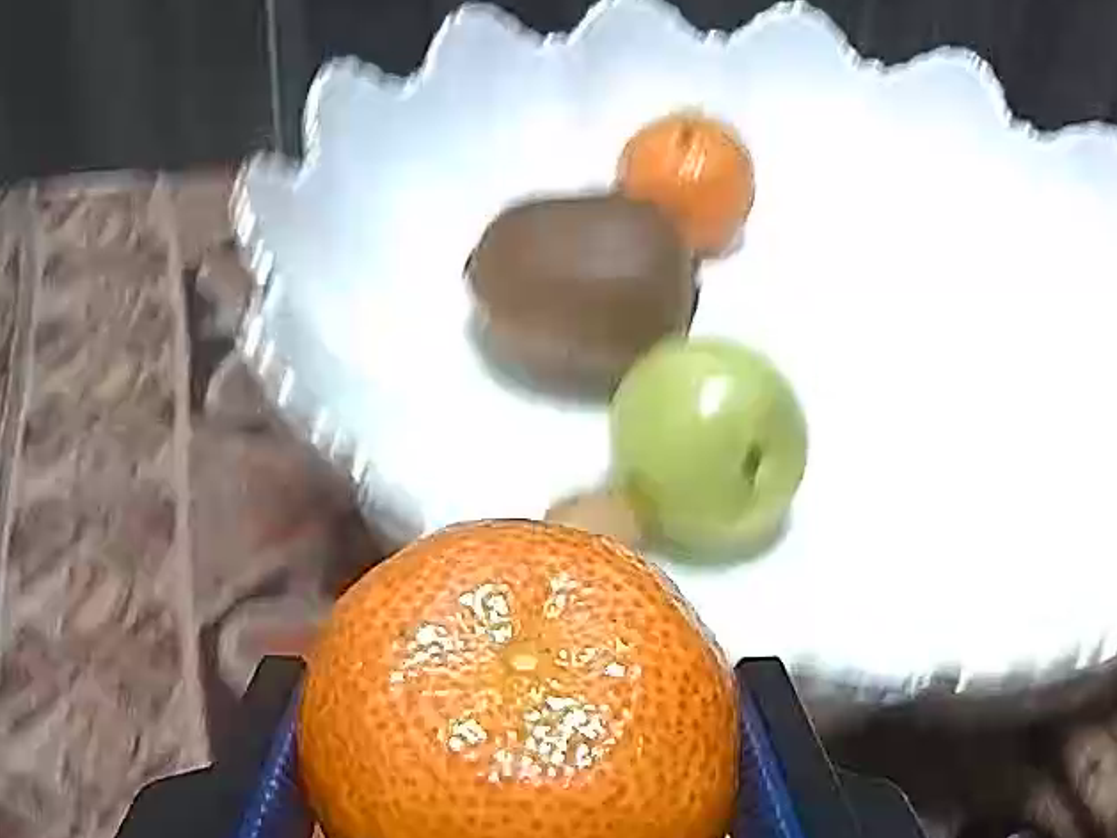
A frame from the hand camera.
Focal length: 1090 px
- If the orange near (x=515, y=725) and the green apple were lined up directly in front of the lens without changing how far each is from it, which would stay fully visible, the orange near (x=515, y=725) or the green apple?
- The orange
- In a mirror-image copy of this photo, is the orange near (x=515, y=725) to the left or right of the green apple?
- Right
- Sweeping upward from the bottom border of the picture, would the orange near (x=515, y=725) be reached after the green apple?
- No
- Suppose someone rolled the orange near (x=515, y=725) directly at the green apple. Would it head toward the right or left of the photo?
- Right
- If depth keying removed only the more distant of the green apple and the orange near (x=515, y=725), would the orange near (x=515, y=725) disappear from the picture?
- No
